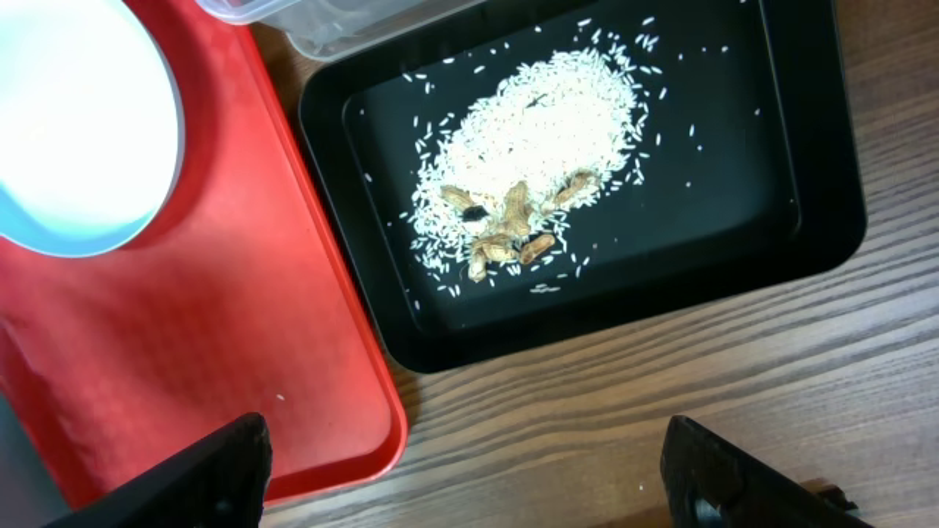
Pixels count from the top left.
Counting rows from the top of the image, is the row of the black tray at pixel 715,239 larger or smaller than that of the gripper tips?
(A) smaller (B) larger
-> (A) smaller
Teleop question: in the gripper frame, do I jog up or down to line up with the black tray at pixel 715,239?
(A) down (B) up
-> (A) down
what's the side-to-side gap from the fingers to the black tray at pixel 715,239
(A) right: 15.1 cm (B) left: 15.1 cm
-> (A) right: 15.1 cm
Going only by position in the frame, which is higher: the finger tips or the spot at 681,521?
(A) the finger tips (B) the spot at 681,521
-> (A) the finger tips
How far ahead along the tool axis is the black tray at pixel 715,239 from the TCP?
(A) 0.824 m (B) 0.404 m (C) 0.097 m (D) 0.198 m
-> (D) 0.198 m
